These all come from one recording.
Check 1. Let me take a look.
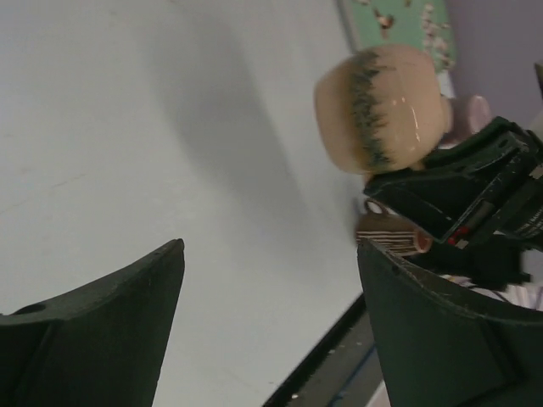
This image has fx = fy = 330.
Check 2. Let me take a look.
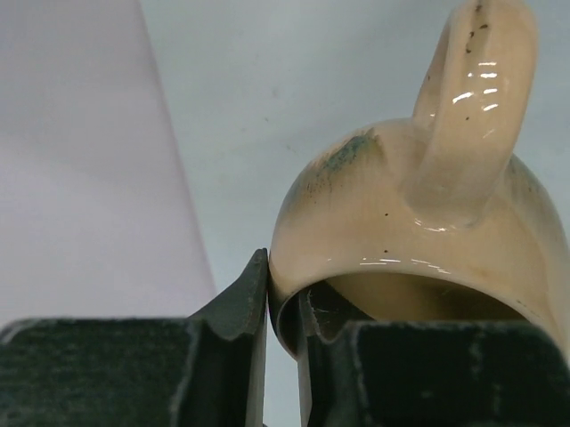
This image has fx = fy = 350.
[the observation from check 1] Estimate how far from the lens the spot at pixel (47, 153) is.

0.258 meters

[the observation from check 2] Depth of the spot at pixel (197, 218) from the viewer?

0.616 meters

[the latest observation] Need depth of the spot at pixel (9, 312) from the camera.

0.453 meters

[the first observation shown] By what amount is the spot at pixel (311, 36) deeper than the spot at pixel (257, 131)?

0.059 meters

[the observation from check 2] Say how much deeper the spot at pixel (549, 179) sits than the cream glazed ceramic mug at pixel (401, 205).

0.139 meters

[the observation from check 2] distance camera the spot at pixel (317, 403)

0.068 meters

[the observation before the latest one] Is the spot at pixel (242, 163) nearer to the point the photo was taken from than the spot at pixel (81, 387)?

No

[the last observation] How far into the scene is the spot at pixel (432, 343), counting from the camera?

0.034 meters

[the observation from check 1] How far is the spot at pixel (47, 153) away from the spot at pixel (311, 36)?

0.346 meters

